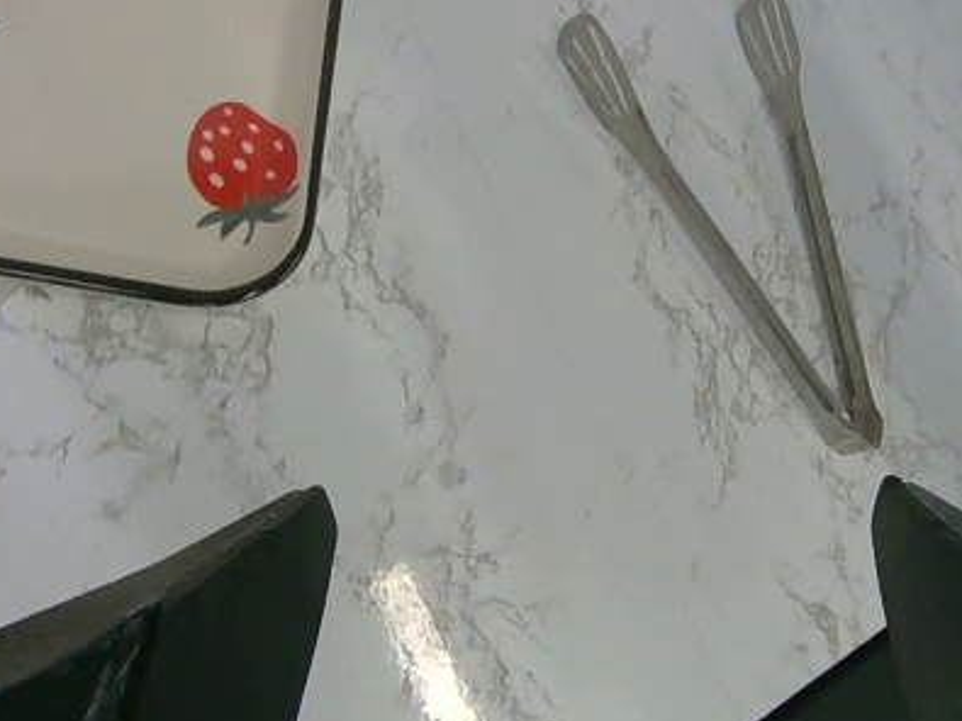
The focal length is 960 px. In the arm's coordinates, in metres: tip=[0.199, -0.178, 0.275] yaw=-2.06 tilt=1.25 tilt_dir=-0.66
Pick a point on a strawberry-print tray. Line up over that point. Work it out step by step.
Strawberry-print tray: at (76, 3)
Where the gripper would land: (307, 634)
Offset right in the image ≈ -0.120 m
Offset up in the image ≈ 0.250 m
Image right, in the arm's axes = (cos(yaw), sin(yaw)) = (cos(-2.06), sin(-2.06)) = (-0.470, -0.883)
Image up, in the arm's axes = (-sin(yaw), cos(yaw)) = (0.883, -0.470)
Move = offset right * image right + offset up * image up = -0.120 * (-0.470, -0.883) + 0.250 * (0.883, -0.470) = (0.277, -0.012) m
Target = tip + move = (0.199, -0.178) + (0.277, -0.012) = (0.476, -0.190) m
Length of the move = sqrt(0.277^2 + (-0.012)^2) = 0.277 m
Lined up before the move (within 0.02 m)? 0.277 >= 0.02, so no
